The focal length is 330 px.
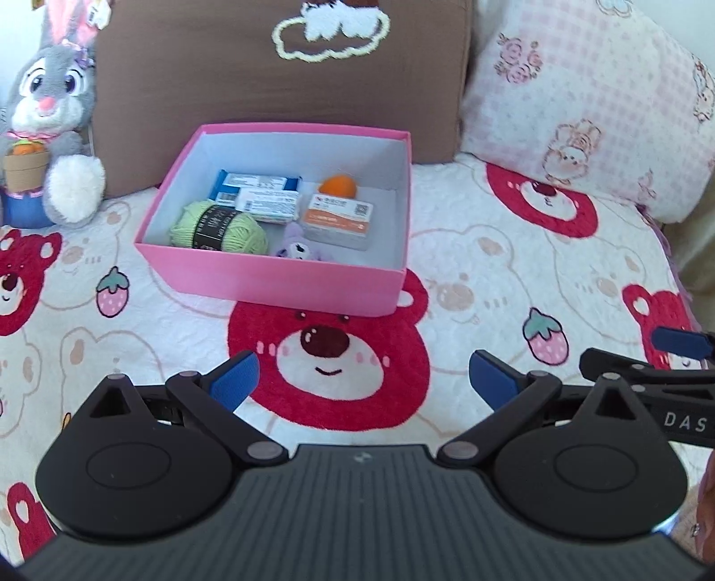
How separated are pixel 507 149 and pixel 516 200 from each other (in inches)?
3.41

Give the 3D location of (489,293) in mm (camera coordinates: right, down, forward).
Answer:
(163, 21, 398)

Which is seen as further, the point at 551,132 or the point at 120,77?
the point at 551,132

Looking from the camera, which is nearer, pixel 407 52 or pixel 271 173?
pixel 407 52

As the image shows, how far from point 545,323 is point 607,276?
0.17 m

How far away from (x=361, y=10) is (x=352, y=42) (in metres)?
0.05

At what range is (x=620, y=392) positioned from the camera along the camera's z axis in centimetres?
6.8

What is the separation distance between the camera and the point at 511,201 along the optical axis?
1.576 ft

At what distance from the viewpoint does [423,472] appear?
0.175 feet

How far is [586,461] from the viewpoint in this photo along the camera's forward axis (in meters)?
0.05

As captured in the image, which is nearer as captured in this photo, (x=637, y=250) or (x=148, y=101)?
(x=148, y=101)

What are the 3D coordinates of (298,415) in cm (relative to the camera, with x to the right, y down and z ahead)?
(-6.2, 14.0, 31.0)

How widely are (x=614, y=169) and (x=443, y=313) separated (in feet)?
1.46

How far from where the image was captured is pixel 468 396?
0.33 metres

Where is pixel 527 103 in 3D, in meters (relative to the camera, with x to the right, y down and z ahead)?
(0.253, -0.260, 0.409)

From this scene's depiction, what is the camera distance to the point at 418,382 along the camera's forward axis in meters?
0.34

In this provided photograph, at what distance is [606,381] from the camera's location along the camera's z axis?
2.94 inches

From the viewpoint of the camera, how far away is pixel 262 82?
1.247 feet

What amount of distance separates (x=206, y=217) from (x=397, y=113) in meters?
0.29

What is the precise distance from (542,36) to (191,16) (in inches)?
19.01

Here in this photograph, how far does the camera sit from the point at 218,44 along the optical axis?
0.34m
